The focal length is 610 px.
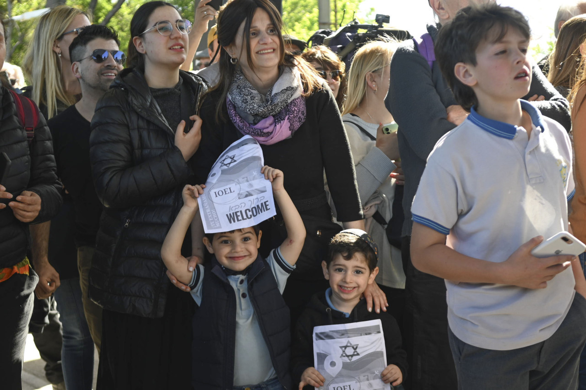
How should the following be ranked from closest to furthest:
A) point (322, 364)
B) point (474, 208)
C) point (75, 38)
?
point (474, 208) < point (322, 364) < point (75, 38)

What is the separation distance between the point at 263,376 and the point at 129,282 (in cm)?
81

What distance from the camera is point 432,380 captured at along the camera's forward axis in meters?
3.11

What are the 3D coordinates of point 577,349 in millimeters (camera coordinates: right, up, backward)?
(947, -513, -2045)

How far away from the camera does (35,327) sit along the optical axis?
151 inches

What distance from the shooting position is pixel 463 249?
6.72ft

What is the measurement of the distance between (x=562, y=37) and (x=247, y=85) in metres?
1.89

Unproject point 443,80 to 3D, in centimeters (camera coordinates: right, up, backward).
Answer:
(68, 52, -279)

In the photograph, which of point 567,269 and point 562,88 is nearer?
point 567,269

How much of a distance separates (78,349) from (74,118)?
1.46 m

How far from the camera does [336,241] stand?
310 centimetres

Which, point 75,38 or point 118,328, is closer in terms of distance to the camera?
point 118,328

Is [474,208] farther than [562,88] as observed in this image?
No

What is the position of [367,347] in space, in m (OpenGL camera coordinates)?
(0.37, -0.75, -3.01)

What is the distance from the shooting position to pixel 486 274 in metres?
1.91

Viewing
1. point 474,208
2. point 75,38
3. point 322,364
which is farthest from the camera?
point 75,38

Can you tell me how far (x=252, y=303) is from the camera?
300cm

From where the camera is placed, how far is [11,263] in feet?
9.25

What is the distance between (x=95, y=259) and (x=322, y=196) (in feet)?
3.95

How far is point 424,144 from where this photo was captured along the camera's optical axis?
2697 mm

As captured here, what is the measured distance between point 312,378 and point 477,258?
1264mm

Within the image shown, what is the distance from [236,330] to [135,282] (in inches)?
21.6

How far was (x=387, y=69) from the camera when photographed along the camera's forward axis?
4.05 m
